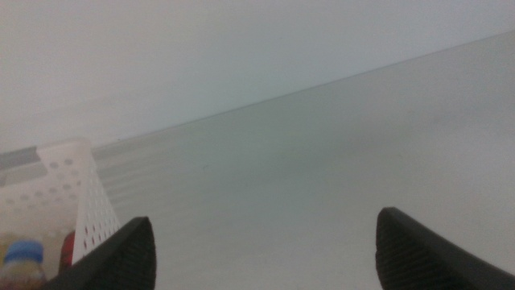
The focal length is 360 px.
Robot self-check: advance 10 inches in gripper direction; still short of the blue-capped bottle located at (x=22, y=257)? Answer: No.
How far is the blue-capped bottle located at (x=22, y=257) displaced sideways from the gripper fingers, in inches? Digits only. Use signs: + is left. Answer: 8.8
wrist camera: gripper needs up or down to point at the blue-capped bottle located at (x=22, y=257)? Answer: down
